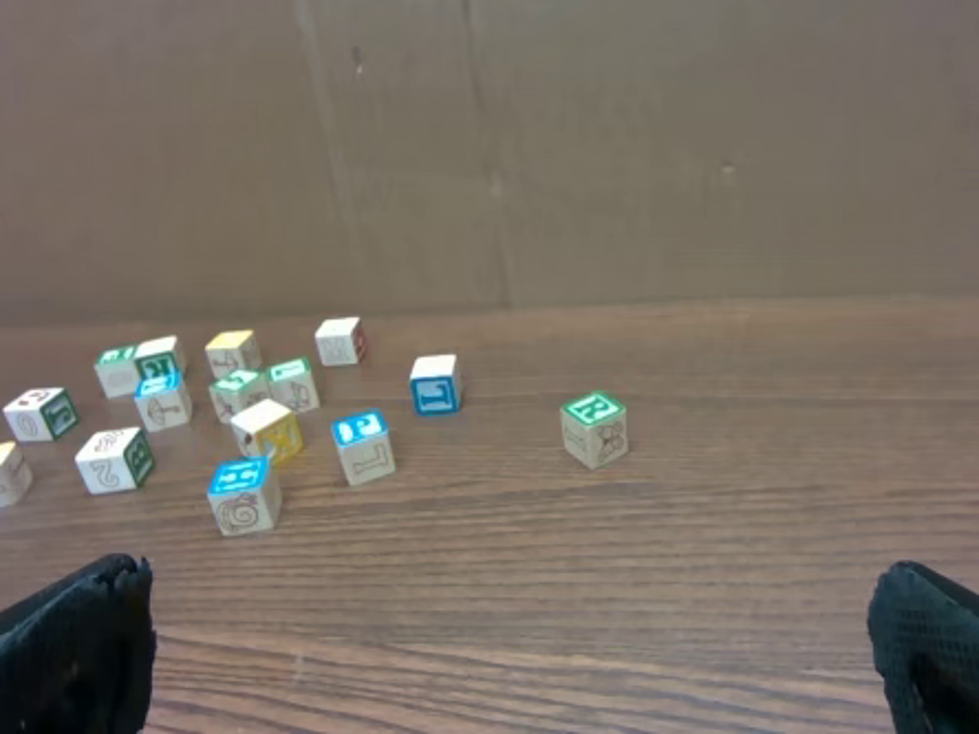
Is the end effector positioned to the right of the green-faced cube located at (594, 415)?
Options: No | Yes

No

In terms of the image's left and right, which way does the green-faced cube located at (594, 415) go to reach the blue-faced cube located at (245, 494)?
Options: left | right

left

